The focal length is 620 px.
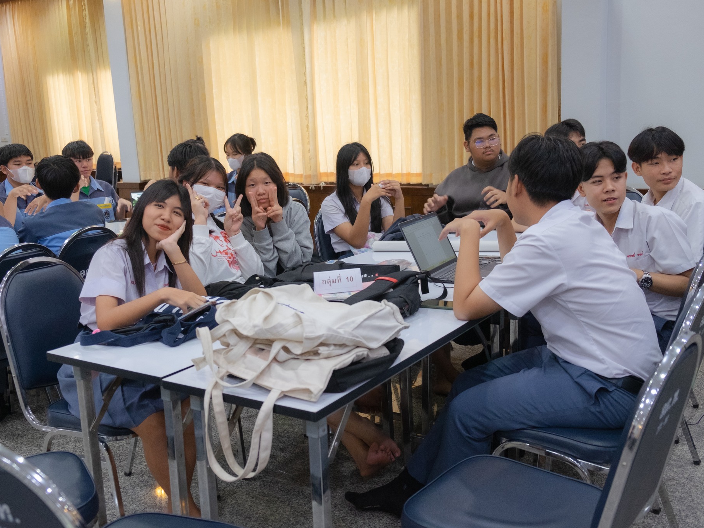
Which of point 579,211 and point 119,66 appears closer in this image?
point 579,211

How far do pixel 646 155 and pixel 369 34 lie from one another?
3.39 m

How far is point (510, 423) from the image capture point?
162 centimetres

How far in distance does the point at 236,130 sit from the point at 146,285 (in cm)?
494

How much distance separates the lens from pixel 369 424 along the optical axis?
7.35ft

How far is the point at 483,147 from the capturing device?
11.4 feet

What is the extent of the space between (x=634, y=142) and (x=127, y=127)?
20.1 ft

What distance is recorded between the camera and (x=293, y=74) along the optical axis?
612 centimetres

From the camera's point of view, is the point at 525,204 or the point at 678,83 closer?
the point at 525,204

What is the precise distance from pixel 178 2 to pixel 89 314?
5.87 metres

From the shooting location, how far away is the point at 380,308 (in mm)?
1422

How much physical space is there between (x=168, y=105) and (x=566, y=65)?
450 cm

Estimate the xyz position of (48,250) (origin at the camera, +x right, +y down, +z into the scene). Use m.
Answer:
(-1.27, -0.06, 2.56)

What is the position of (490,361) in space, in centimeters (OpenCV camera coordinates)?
(48, 34, 214)

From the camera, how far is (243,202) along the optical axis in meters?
2.86

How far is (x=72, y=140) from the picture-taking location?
28.5 ft

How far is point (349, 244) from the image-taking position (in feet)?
10.8

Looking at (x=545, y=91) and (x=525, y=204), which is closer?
(x=525, y=204)

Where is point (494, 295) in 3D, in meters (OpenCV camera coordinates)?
(0.38, 0.08, 1.66)

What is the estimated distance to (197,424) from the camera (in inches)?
56.8

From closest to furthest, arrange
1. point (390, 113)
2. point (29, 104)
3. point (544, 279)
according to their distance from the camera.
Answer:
1. point (544, 279)
2. point (390, 113)
3. point (29, 104)

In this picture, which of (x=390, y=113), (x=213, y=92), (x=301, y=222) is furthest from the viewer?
(x=213, y=92)

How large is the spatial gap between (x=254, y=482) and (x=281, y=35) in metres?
4.95
